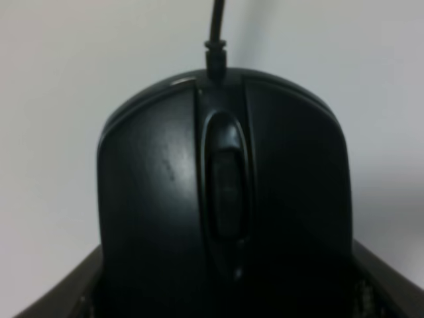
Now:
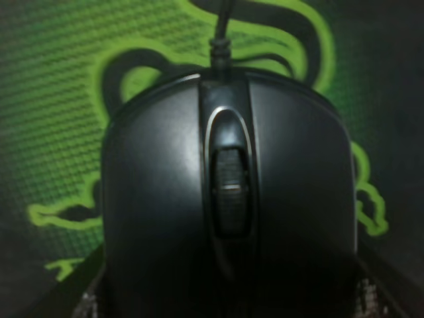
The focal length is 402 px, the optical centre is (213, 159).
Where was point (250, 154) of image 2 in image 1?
moved
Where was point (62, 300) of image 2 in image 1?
on the gripper
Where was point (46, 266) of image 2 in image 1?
out of view
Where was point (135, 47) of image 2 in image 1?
out of view
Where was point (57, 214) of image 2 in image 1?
out of view
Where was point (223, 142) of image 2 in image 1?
moved
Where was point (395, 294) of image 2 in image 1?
on the gripper
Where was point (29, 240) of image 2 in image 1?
out of view
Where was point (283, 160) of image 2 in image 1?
moved
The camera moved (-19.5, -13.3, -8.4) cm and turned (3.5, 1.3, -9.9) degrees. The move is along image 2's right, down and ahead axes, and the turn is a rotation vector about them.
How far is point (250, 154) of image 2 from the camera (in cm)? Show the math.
In image 1: it moved, so can't triangulate
Estimated depth ≈ 8.9 cm
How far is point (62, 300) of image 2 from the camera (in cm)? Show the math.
In image 1: it moves with the camera, so can't triangulate
Estimated depth ≈ 7.8 cm
